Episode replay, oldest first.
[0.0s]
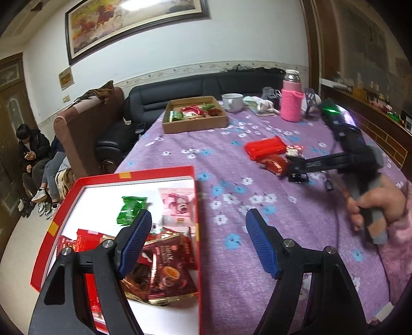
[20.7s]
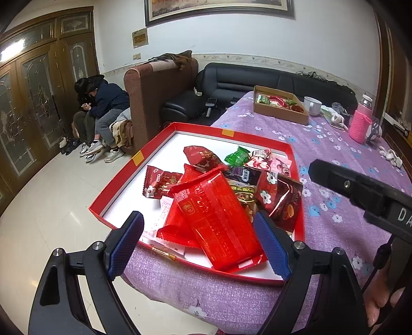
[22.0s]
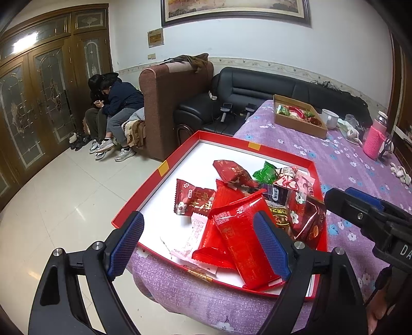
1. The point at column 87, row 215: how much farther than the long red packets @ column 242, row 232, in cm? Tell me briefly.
Approximately 94.5 cm.
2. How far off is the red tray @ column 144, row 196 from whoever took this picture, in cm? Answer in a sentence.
I'd say 21.9 cm.
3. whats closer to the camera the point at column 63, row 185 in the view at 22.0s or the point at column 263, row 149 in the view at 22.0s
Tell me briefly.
The point at column 263, row 149 in the view at 22.0s.
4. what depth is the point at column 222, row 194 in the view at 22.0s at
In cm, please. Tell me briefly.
Approximately 18.9 cm.
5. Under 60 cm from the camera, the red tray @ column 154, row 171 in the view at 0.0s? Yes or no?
Yes.
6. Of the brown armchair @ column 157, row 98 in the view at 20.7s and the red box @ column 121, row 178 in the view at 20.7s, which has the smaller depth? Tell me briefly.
Looks like the red box.
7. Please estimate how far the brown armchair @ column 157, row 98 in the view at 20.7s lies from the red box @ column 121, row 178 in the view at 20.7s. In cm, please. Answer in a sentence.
My estimate is 121.8 cm.
